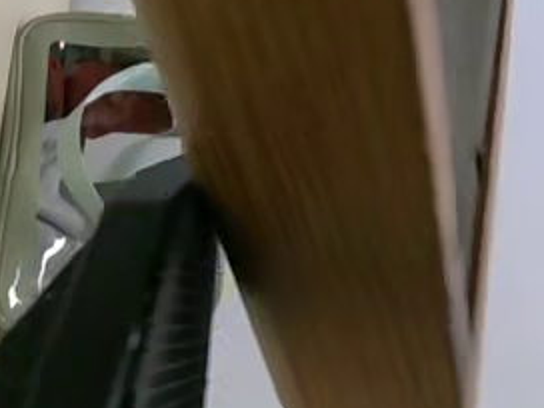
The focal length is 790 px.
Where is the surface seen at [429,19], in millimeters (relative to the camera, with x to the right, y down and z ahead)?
(14, -16, 68)

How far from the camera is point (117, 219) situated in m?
0.082

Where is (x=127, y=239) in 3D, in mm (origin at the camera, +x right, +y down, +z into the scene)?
(-14, 3, 79)

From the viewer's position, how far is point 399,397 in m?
0.103

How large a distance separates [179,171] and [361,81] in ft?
0.094

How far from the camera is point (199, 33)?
0.070 m

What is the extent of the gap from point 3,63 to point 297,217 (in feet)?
1.687

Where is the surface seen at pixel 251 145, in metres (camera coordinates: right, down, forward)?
(-0.002, -0.006, 0.077)

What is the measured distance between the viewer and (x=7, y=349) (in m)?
0.069

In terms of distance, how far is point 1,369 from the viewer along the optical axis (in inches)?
2.66

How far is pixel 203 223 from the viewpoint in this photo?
88 mm

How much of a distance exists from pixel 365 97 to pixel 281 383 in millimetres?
49

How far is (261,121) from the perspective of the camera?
7.5cm

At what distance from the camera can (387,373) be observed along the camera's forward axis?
9.9 centimetres

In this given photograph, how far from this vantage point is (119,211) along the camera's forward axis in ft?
0.274

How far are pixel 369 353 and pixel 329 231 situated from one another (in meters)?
0.021

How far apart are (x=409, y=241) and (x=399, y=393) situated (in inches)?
1.11
